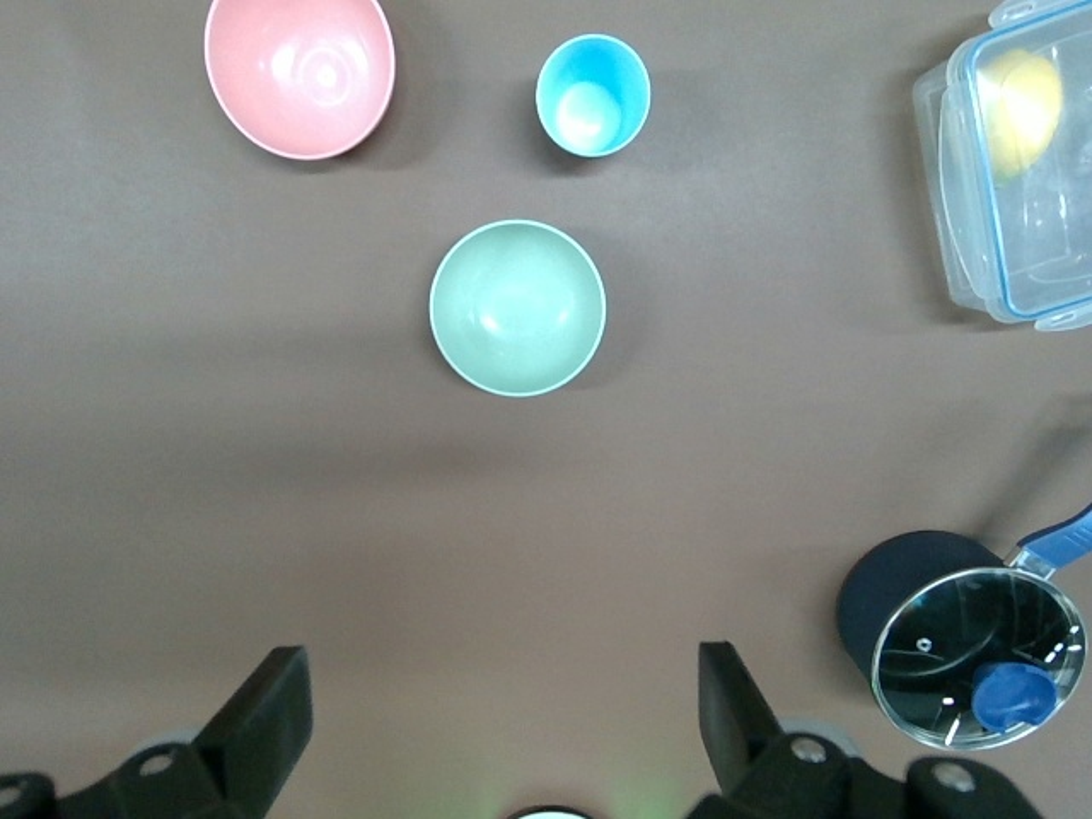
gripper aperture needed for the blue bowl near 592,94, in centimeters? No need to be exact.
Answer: 8
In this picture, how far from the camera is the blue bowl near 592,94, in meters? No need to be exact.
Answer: 0.52
